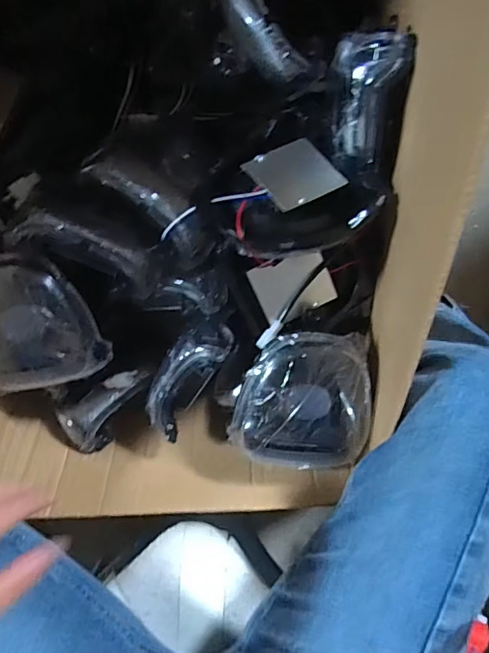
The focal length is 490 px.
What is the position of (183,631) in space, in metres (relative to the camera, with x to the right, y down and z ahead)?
(-0.061, 0.303, 0.485)

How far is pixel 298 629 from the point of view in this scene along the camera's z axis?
38.5 cm

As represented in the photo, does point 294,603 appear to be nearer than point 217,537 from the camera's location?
Yes

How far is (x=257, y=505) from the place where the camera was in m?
0.49

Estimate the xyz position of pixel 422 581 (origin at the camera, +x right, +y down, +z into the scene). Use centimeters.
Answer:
(12.6, 18.0, 34.5)

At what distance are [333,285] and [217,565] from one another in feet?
0.99

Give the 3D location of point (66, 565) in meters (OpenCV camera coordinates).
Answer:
(-0.157, 0.211, 0.431)

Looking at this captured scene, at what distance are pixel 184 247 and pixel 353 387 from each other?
0.645 feet

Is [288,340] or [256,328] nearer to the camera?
[288,340]

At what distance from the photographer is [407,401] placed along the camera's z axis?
15.65 inches

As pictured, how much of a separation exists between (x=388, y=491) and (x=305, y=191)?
24.9 cm

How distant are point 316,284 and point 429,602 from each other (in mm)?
272

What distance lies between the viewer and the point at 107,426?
54.6 cm

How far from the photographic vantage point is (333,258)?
461 millimetres

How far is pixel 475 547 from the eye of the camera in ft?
1.13

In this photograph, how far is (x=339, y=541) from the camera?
15.46 inches

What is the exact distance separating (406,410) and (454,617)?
5.78 inches

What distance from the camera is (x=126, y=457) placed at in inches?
20.96

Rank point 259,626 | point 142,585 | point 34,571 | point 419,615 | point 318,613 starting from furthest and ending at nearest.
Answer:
point 142,585
point 259,626
point 318,613
point 419,615
point 34,571

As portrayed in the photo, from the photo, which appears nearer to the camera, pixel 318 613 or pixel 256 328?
pixel 318 613

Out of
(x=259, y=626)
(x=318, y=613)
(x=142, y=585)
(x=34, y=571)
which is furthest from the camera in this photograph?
(x=142, y=585)

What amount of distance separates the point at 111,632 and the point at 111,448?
0.590ft

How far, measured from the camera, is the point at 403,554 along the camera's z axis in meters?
0.35
